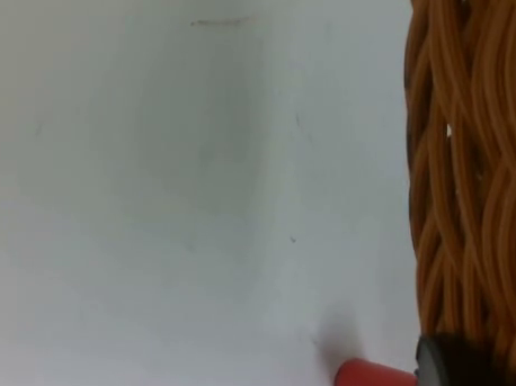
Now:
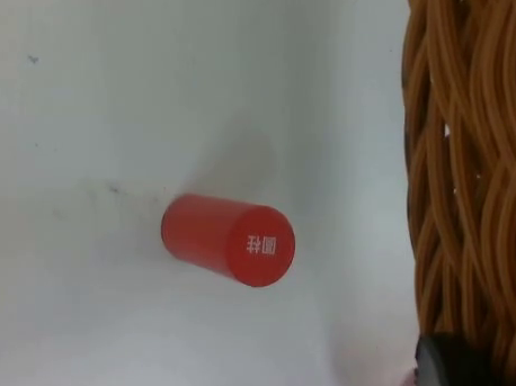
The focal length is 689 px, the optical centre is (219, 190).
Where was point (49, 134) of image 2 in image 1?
[289, 296]
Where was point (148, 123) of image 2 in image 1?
[345, 306]
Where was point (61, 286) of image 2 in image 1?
out of view
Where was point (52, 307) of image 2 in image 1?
out of view
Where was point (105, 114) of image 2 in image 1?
[323, 293]
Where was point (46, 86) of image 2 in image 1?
[296, 265]
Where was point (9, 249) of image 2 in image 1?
[247, 367]
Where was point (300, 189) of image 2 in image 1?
hidden
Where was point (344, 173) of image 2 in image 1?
hidden
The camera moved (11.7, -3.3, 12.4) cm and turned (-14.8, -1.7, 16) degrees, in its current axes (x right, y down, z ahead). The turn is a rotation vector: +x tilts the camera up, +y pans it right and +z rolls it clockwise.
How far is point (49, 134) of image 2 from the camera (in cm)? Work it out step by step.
Same point in image 1: (289, 296)
Lens distortion: small
Corrected for the turn = (289, 296) rotated by (14.8, 1.7, -16) degrees = (311, 93)
Shift in x = 311 - 49 = 262 px
Pixels from centre = 311 - 219 = 92 px
Depth = (focal length * move right - pixels from centre * move ahead) / shift = (689 * 11.7 - 92 * 12.4) / 262 = (8061.3 - 1140.8) / 262 = 6920.5 / 262 = 26.4 cm
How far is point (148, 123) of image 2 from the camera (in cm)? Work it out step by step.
Same point in image 1: (345, 306)
Lens distortion: small
Corrected for the turn = (345, 306) rotated by (14.8, 1.7, -16) degrees = (368, 87)
Shift in x = 368 - 148 = 220 px
Pixels from centre = 368 - 219 = 149 px
Depth = (focal length * move right - pixels from centre * move ahead) / shift = (689 * 11.7 - 149 * 12.4) / 220 = (8061.3 - 1847.6) / 220 = 6213.7 / 220 = 28.2 cm
